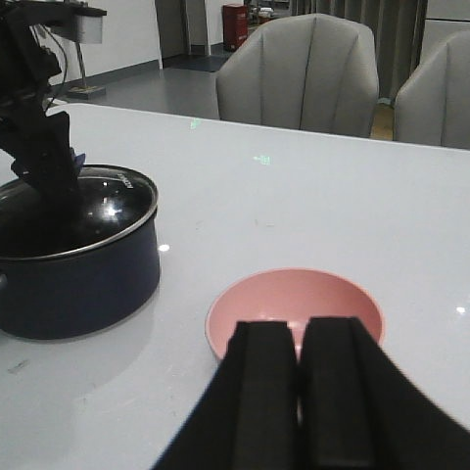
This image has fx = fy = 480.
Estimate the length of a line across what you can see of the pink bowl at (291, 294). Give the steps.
Real size ≈ 13.4 cm
Edges: (208, 314), (378, 308)
Size in pixels = √((378 - 208)² + (314 - 308)²) = 170 px
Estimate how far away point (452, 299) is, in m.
0.486
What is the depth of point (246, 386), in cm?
8.5
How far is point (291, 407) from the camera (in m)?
0.081
